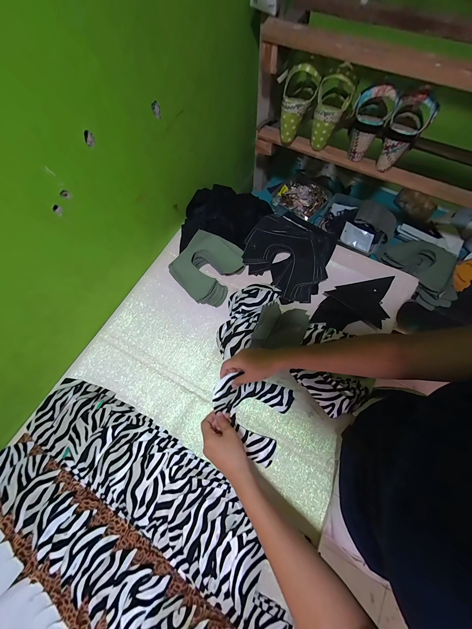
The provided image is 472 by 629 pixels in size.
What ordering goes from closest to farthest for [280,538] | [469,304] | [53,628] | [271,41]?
[280,538], [53,628], [271,41], [469,304]

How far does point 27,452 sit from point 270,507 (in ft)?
1.592

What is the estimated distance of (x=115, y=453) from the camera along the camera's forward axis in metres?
0.462

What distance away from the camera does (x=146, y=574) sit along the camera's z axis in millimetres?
402

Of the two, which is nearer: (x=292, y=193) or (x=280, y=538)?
(x=280, y=538)

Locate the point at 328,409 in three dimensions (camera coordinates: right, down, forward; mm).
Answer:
(193, 198, 492)

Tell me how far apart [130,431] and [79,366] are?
0.192 meters

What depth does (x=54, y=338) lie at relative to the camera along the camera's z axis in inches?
18.07

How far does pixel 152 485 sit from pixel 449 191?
0.907m

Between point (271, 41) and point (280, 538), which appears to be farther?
point (271, 41)

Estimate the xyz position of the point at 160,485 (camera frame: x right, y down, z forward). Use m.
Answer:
(-0.141, 0.321, 0.442)

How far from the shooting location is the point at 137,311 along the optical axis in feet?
1.906

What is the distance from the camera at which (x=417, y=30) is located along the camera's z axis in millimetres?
502

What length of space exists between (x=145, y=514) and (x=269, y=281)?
543 millimetres

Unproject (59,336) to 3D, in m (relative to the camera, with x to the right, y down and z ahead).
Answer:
(-0.351, 0.045, 0.469)

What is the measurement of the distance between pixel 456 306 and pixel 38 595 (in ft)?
3.758

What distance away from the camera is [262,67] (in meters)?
0.558

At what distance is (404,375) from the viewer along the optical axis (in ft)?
1.146

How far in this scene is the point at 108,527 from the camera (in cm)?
42.5

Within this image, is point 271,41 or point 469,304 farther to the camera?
point 469,304

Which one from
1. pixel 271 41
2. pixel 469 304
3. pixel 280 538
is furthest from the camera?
pixel 469 304

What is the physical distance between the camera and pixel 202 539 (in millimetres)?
411

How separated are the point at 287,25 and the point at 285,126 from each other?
0.534ft
